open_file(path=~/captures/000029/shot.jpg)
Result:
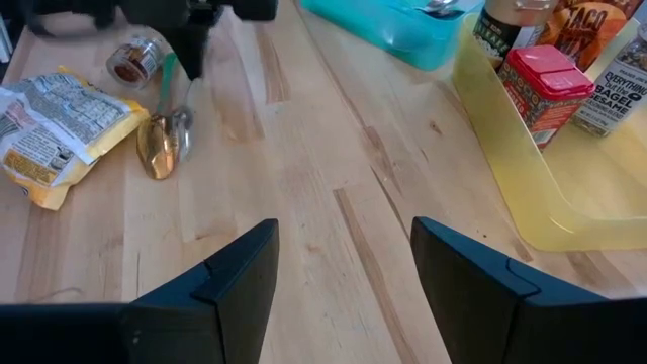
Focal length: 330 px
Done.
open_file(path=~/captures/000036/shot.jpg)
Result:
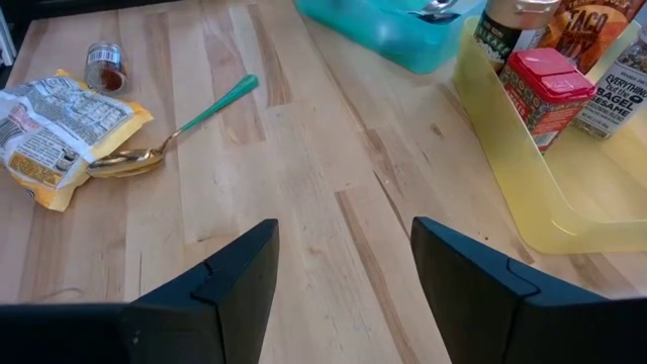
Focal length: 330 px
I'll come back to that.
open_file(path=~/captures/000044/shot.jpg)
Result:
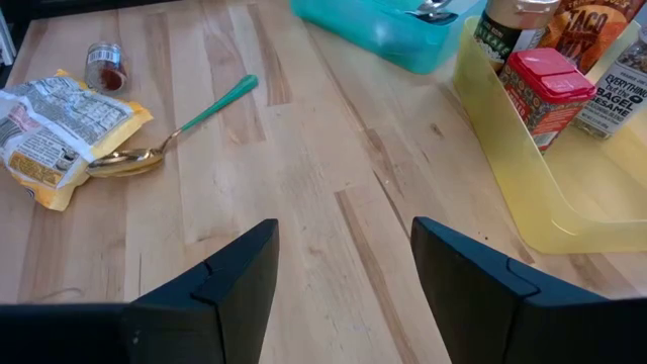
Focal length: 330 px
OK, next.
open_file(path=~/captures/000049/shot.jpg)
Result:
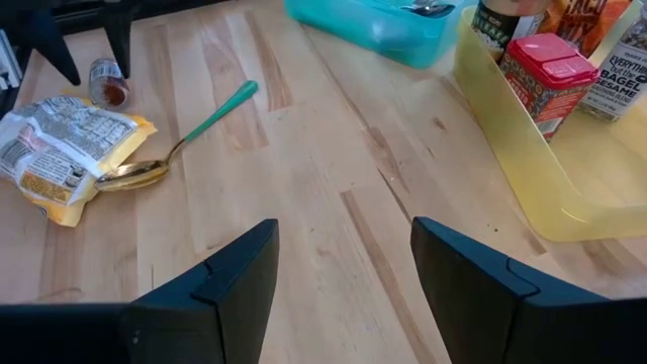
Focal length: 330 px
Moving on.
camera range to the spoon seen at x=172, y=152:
33cm
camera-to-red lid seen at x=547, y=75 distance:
26cm
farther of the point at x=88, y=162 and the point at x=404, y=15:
The point at x=404, y=15
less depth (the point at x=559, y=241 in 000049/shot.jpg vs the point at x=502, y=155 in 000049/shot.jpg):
The point at x=559, y=241 in 000049/shot.jpg
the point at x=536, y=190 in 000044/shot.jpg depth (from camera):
25cm
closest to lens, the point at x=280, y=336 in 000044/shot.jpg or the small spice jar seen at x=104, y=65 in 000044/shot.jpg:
The point at x=280, y=336 in 000044/shot.jpg
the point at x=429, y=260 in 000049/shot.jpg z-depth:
10cm
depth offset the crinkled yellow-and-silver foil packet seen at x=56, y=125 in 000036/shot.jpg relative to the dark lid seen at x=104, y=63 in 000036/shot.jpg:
-8cm
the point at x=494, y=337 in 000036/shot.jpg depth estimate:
7cm
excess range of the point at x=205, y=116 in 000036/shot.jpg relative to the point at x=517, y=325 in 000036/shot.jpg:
29cm
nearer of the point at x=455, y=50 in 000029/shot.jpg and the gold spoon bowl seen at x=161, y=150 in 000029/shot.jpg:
The gold spoon bowl seen at x=161, y=150 in 000029/shot.jpg
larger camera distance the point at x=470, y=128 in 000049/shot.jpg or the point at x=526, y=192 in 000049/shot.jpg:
The point at x=470, y=128 in 000049/shot.jpg
